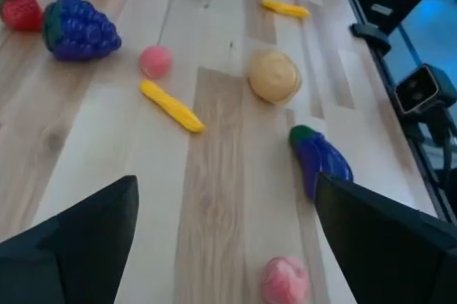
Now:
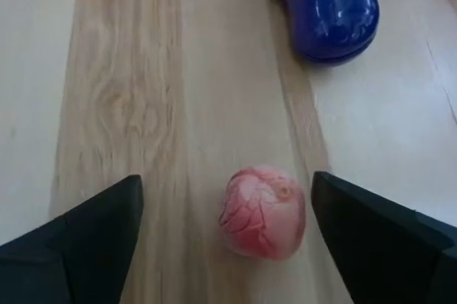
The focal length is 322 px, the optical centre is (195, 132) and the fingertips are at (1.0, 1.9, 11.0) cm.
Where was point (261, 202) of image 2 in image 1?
[288, 276]
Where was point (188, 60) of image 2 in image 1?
[247, 189]
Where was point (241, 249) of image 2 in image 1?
[275, 300]
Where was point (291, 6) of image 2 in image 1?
[307, 167]
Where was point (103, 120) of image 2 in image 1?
[202, 216]
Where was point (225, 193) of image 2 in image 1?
[266, 268]
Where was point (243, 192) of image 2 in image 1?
[278, 269]
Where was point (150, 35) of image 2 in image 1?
[227, 170]
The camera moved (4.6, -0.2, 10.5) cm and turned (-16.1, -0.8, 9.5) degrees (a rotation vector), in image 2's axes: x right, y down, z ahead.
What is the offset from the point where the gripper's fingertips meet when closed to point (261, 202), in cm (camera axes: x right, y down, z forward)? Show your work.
Match in image 1: (288, 276)
Lens distortion: too large to triangulate
Depth by eye: about 9.9 cm
Right of the camera = (x - centre x) * depth / focal length = (261 - 195) * 9.9 / 322 = 2.0 cm
Down from the camera = (y - centre y) * depth / focal length = (202 - 132) * 9.9 / 322 = 2.2 cm
From the fingertips = (right, down, depth) - fingertips = (2.0, 2.2, 9.9) - (1.0, 1.9, 11.0) = (1.0, 0.3, -1.1) cm
Between the fingers? yes
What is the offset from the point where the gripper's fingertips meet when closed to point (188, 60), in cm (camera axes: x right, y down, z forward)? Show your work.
Match in image 1: (247, 189)
Lens distortion: small
Corrected for the turn = (247, 189) rotated by (16.1, 0.8, -9.5) degrees = (252, 89)
Parallax in x = 252 - 188 = 64 px
Pixels from centre = 252 - 195 = 57 px
Depth = (focal length * move right - pixels from centre * move ahead) / parallax = (322 * 4.6 - 57 * 10.5) / 64 = (1481.2 - 598.5) / 64 = 882.7 / 64 = 13.8 cm
Right of the camera = (x - centre x) * depth / focal length = (188 - 195) * 13.8 / 322 = -0.3 cm
Down from the camera = (y - centre y) * depth / focal length = (60 - 132) * 13.8 / 322 = -3.1 cm
From the fingertips = (right, down, depth) - fingertips = (-0.3, -3.1, 13.8) - (1.0, 1.9, 11.0) = (-1.3, -5.0, 2.8) cm
Between the fingers? no
